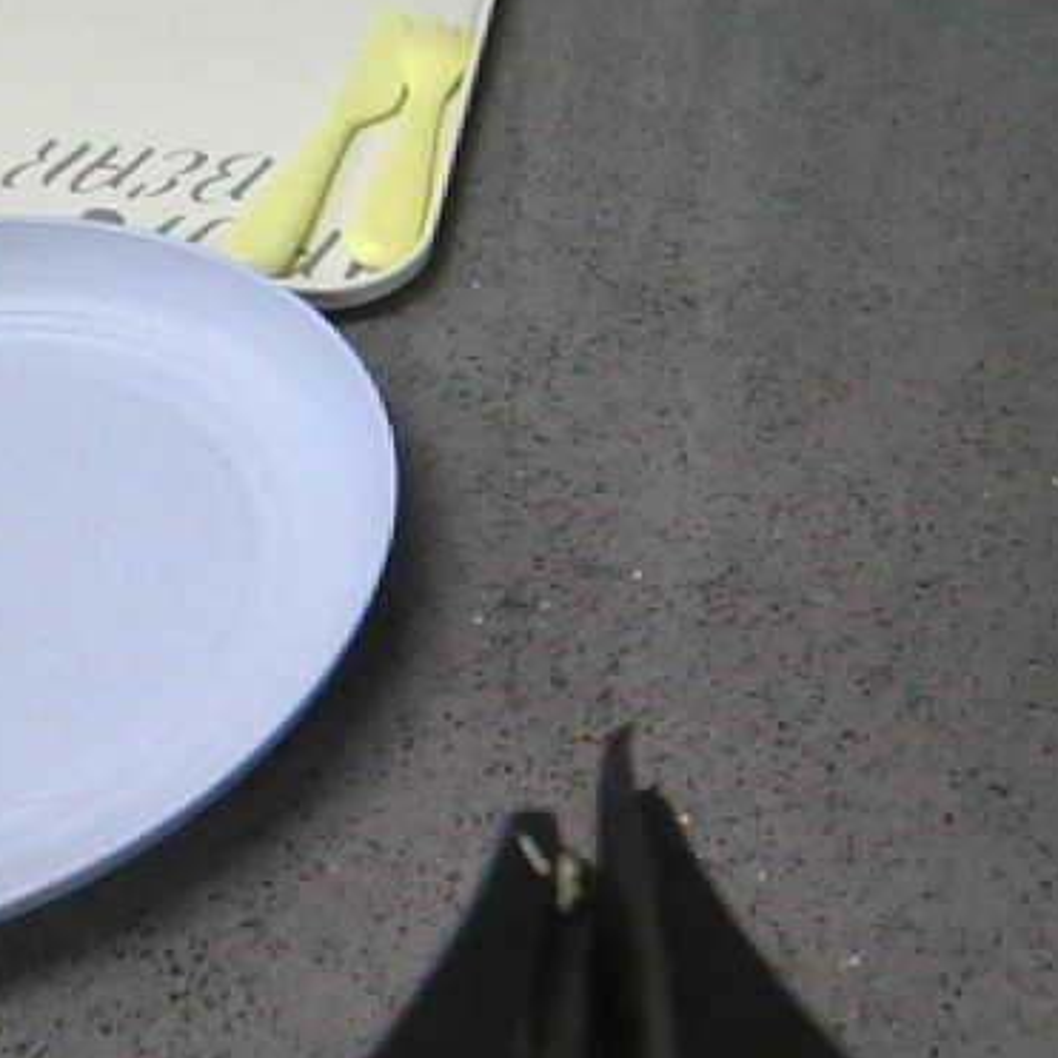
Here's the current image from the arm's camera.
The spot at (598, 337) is 0.00 m above the counter.
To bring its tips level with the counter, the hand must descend 0.16 m.
